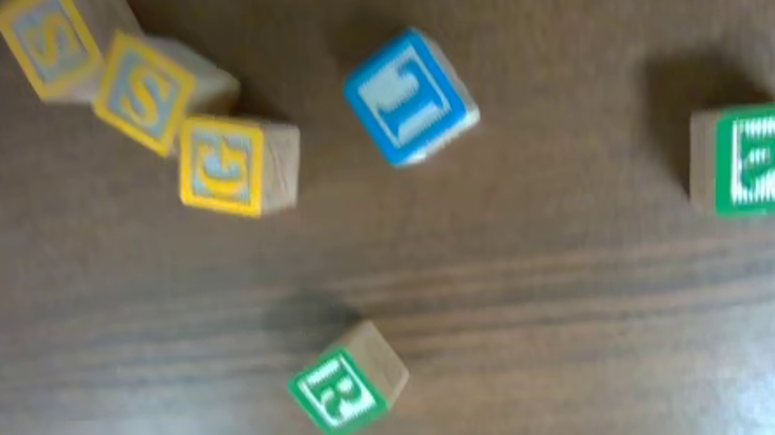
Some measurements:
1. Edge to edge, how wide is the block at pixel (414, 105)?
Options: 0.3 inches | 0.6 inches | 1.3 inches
1.3 inches
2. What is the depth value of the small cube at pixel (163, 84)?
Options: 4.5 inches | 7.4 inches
7.4 inches
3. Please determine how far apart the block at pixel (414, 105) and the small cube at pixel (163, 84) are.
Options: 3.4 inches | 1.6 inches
3.4 inches
